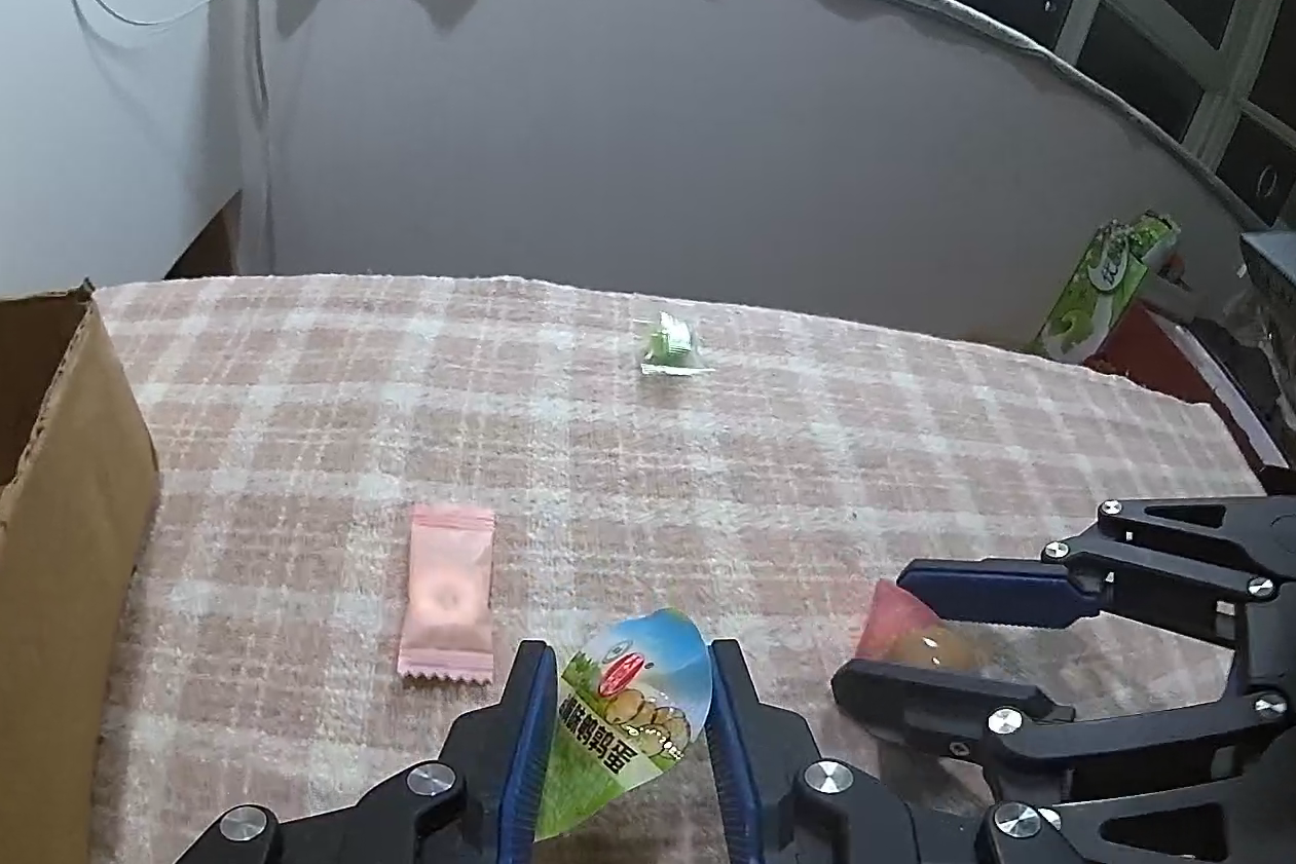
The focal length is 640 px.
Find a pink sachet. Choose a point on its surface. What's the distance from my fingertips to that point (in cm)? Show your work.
Where the fingertips would meet: at (628, 664), depth: about 13.1 cm
Pink sachet: at (449, 606), depth: about 14.4 cm
Ahead = object depth - fingertip depth = 14.4 - 13.1 = 1.3 cm
Right of the fingertips: about -4.2 cm
Down from the fingertips: about -0.9 cm
Total distance = sqrt(ahead^2 + right^2 + down^2) = sqrt(1.3^2 + (-4.2)^2 + (-0.9)^2) = 4.5 cm
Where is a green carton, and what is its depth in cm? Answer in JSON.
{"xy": [1105, 288], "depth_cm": 67.6}
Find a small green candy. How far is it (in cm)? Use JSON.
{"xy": [670, 346], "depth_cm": 22.4}
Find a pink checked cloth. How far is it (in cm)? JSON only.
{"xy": [848, 452], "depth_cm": 21.2}
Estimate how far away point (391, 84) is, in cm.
49.2
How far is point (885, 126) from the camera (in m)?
0.570
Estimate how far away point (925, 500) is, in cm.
20.5
